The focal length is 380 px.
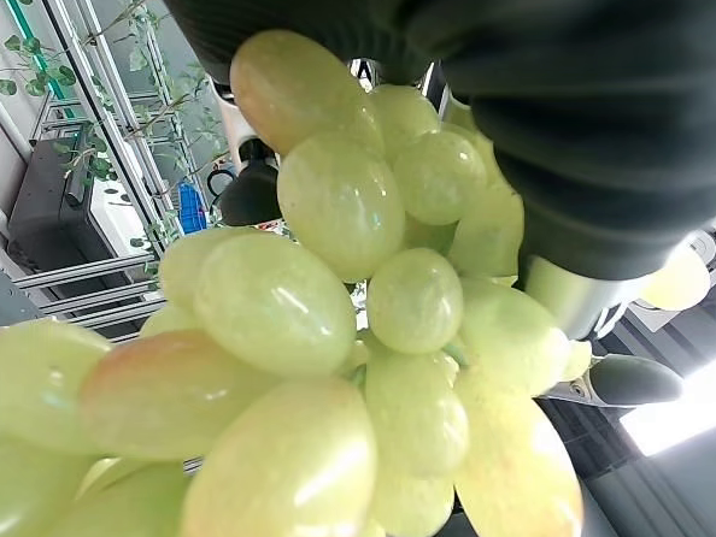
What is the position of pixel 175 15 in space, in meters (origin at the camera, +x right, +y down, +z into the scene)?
(-0.033, -0.046, 0.073)

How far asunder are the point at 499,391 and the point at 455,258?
0.030m

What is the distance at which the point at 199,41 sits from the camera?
76 mm

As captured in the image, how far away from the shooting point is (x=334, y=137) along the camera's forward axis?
0.224 feet

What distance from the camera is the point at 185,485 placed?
65 mm

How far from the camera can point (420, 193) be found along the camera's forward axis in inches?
3.15

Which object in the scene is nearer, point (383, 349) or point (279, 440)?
point (279, 440)

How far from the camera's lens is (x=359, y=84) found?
0.076 meters

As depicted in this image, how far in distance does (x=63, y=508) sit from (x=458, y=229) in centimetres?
8.7

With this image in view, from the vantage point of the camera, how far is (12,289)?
0.779 metres

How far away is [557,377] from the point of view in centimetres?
7.4

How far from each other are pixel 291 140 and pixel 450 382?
0.188ft

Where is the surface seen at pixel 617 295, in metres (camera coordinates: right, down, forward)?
(0.049, 0.005, 0.070)

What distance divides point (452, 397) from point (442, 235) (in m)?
0.036

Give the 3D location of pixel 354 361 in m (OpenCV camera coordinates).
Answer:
(-0.001, 0.019, 0.075)

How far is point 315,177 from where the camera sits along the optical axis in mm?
66

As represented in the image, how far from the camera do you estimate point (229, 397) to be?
0.061m

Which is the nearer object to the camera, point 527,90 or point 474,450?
point 527,90

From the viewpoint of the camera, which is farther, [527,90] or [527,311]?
[527,311]
